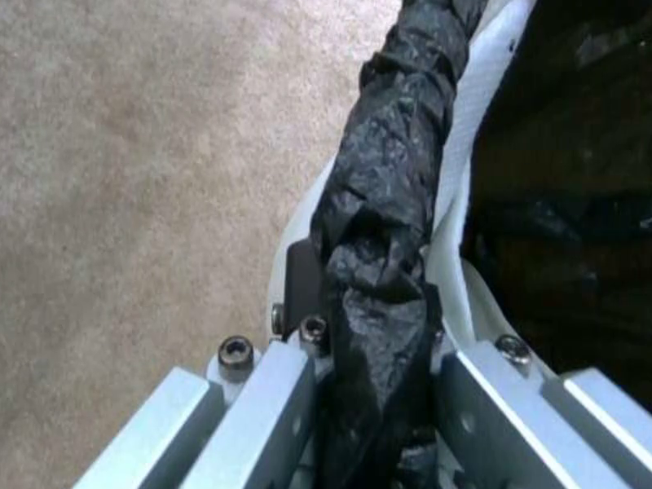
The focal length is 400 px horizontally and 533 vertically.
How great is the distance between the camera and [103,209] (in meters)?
0.447

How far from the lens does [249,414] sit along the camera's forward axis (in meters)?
0.073

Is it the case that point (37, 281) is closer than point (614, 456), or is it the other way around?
point (614, 456)

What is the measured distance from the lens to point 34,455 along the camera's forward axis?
353 millimetres

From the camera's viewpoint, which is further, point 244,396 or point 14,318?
point 14,318

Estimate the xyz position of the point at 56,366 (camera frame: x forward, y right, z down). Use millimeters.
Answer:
(381, -268, 91)

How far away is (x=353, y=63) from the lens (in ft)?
2.173

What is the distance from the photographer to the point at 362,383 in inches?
3.36

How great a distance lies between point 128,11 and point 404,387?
61.5 centimetres

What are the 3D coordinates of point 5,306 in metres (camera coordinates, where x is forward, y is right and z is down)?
(0.383, -0.324, 0.047)

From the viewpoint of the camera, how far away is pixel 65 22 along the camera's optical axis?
51.0 cm

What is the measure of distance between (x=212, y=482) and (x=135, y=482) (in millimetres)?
12

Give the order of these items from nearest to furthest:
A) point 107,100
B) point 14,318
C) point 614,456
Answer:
1. point 614,456
2. point 14,318
3. point 107,100

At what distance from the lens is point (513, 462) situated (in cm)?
7.4

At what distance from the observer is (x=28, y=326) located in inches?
15.13

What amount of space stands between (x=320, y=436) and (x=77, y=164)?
18.81 inches

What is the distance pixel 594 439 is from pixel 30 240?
0.499 meters

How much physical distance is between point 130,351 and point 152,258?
82 mm

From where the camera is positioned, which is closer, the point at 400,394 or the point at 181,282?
the point at 400,394

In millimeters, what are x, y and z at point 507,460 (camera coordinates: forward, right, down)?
(75, 33, 30)

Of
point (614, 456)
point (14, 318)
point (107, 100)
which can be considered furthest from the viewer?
point (107, 100)

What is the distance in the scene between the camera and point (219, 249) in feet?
1.564

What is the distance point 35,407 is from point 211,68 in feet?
1.250
